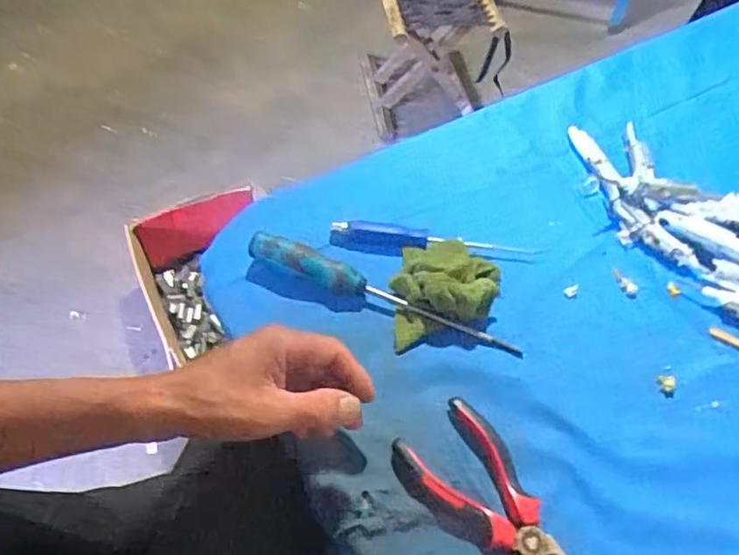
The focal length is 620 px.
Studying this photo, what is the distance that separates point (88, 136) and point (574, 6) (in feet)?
5.17

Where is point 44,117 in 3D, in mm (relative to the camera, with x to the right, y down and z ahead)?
(-817, -401, 1552)

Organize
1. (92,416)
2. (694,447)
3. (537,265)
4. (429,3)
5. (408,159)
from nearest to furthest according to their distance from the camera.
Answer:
(92,416)
(694,447)
(537,265)
(408,159)
(429,3)

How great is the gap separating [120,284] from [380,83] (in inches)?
36.06

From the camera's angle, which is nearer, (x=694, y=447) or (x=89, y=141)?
(x=694, y=447)

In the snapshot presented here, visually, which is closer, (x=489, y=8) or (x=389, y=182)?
(x=389, y=182)

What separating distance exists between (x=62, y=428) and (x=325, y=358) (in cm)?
17.1

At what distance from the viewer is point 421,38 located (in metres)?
1.52

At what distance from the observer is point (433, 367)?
519 mm

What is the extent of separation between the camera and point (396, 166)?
642 millimetres

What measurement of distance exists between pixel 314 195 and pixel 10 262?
97.8cm

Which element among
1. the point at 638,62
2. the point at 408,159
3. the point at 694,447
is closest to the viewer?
the point at 694,447

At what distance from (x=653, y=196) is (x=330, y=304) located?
340 millimetres

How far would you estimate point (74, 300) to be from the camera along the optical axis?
4.066 ft

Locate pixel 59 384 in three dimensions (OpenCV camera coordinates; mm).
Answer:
(-198, 68, 395)

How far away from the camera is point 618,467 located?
0.47 m

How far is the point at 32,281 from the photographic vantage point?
4.139 ft

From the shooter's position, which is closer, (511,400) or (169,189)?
(511,400)

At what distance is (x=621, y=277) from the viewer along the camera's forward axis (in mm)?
582

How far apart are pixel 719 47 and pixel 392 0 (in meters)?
0.80

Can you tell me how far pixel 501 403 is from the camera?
498 millimetres

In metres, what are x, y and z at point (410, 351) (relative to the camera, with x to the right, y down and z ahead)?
(0.035, 0.062, 0.525)

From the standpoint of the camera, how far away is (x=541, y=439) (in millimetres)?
481
